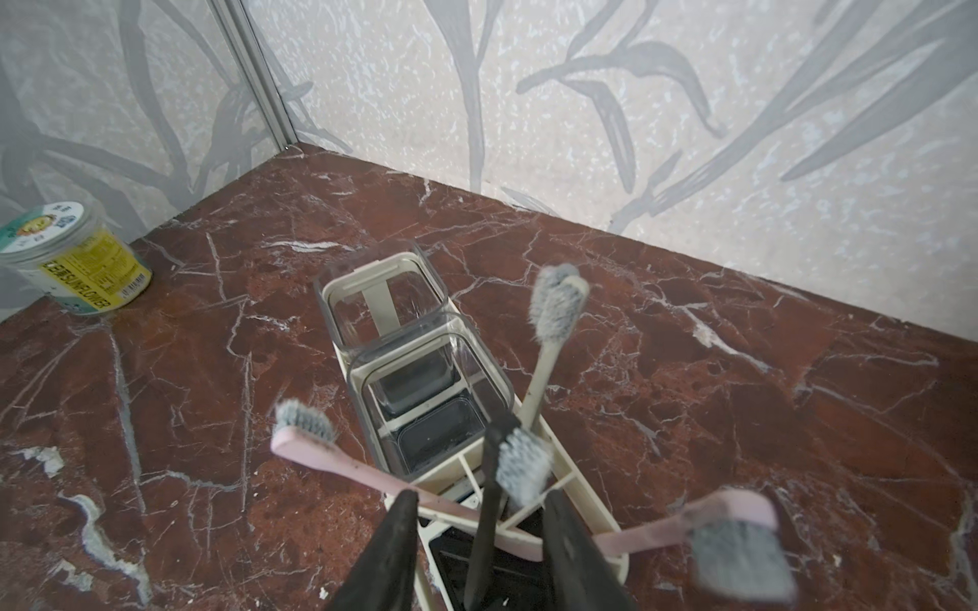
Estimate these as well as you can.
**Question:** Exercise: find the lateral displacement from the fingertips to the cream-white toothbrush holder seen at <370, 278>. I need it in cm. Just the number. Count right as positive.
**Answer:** -8.5

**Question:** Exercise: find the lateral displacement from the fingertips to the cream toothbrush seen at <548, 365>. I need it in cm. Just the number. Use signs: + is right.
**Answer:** 2.6

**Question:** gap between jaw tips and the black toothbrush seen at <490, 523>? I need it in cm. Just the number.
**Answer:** 0.9

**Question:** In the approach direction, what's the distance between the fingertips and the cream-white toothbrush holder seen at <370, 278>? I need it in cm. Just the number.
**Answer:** 18.5

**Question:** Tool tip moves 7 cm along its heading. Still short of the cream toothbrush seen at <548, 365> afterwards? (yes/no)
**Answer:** No.

